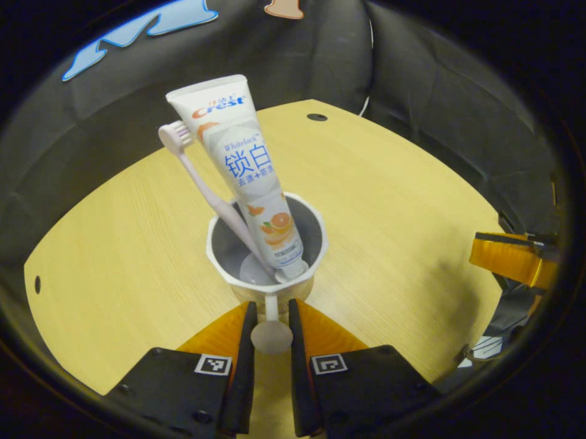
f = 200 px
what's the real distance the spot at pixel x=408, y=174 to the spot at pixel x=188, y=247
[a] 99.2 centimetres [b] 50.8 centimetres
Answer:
b
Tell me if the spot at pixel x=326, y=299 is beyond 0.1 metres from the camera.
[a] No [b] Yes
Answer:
b
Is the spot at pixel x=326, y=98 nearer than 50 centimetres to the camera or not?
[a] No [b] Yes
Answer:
a
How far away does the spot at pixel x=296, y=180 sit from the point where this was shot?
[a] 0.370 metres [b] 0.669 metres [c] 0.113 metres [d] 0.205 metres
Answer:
a
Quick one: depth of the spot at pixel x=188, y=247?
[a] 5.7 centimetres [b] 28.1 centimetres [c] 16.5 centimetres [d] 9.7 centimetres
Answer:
b
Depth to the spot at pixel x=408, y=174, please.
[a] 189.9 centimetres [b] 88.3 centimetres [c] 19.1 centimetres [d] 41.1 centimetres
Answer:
d
